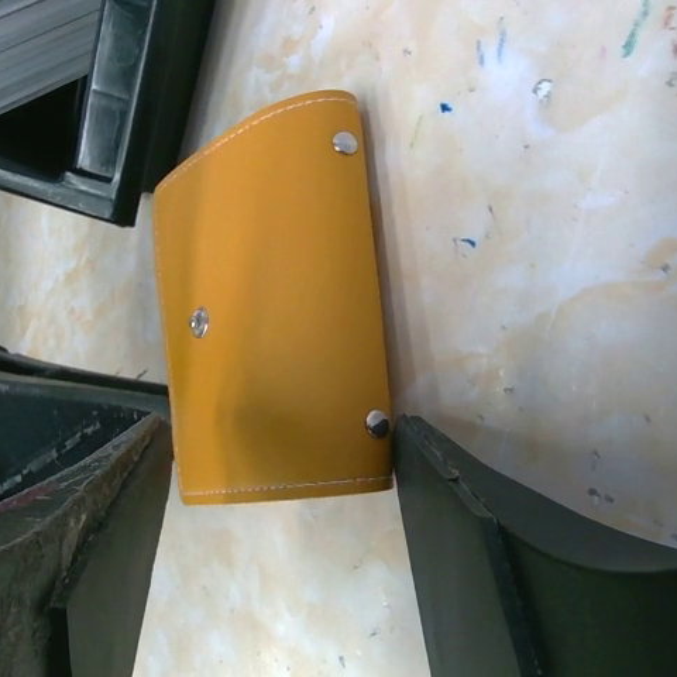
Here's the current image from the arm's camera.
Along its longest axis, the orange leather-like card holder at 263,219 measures 100mm.
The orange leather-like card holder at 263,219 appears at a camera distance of 159mm.
